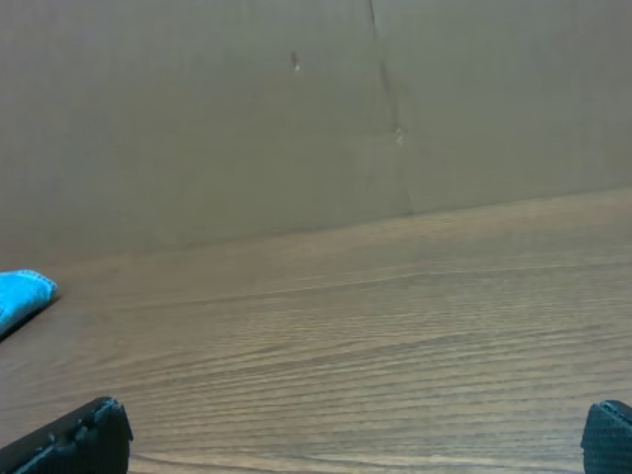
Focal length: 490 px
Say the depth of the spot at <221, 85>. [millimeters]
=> Looks like 619mm.
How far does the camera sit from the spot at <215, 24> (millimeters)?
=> Roughly 586mm from the viewpoint.
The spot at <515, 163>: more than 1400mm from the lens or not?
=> no
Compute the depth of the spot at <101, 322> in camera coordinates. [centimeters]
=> That's 59.7cm.
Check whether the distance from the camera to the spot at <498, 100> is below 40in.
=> yes
